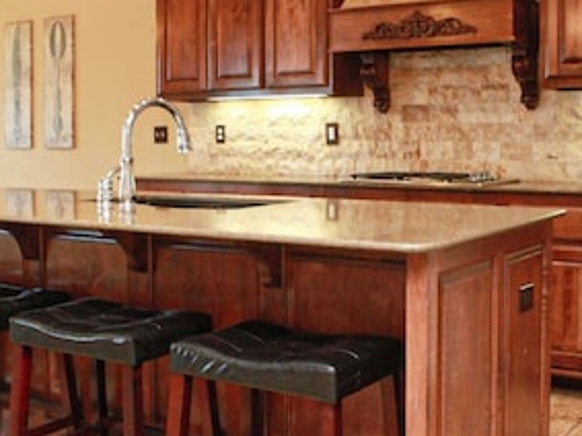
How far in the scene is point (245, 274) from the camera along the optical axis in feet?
9.34

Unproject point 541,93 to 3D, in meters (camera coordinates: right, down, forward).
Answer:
(1.37, -0.68, 4.87)

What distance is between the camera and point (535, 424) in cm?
285

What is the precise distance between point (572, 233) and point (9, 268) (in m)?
2.49

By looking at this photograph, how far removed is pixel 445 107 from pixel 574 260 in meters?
1.42

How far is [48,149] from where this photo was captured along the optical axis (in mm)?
6957

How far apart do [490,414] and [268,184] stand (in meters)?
2.78

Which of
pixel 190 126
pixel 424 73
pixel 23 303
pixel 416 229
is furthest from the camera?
pixel 190 126

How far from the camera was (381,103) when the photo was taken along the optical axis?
539 centimetres

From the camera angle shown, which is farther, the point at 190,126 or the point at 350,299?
the point at 190,126

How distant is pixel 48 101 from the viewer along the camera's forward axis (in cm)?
692

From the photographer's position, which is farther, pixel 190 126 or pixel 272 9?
pixel 190 126

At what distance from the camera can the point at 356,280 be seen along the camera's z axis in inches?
103

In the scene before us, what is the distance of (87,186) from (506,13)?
359 cm

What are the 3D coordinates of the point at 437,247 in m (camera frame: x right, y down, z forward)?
(0.34, 0.07, 2.06)

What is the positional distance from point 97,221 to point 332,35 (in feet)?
8.92

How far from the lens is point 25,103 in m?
7.07

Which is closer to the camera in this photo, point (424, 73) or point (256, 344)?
point (256, 344)

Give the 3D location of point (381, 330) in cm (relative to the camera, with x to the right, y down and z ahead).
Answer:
(26, 32, 257)

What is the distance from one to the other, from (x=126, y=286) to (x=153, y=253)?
0.19m

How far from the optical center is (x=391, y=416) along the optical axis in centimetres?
247

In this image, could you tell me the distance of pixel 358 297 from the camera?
2.61 meters

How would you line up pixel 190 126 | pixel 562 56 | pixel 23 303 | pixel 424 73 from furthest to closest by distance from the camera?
pixel 190 126 > pixel 424 73 > pixel 562 56 > pixel 23 303
